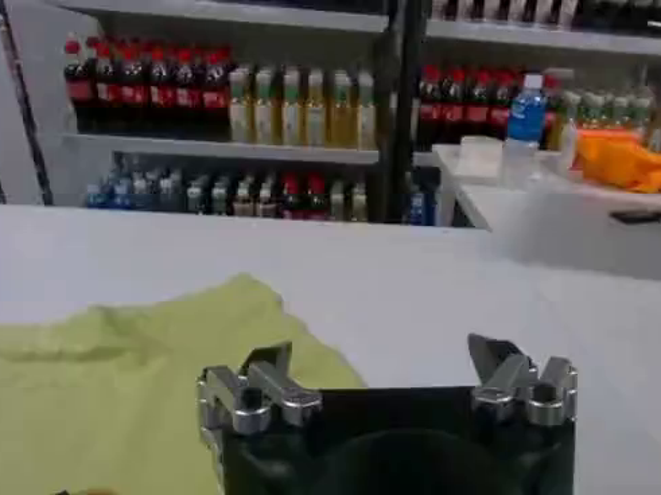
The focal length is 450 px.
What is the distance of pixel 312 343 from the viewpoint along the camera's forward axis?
385mm

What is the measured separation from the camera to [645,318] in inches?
17.18

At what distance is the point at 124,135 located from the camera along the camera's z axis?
1307mm

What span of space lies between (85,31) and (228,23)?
1.417 feet

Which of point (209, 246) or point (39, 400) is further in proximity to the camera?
point (209, 246)

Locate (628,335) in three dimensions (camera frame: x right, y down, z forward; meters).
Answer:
(0.291, 0.086, 0.406)

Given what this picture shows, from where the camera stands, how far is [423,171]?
148.0cm

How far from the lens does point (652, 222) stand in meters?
0.700

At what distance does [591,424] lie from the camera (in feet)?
1.003

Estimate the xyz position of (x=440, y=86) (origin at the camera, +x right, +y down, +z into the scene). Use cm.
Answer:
(32.1, -46.5, 127.3)

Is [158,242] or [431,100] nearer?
[158,242]

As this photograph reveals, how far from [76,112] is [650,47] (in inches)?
65.33

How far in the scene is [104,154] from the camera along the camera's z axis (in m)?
1.597

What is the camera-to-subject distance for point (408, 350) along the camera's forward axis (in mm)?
382

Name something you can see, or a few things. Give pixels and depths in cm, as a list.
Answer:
- shirt [85,384]: 33.8 cm

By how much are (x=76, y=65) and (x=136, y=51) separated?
0.529 ft

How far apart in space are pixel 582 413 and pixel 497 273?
0.728 feet

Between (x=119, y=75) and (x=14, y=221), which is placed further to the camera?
(x=119, y=75)
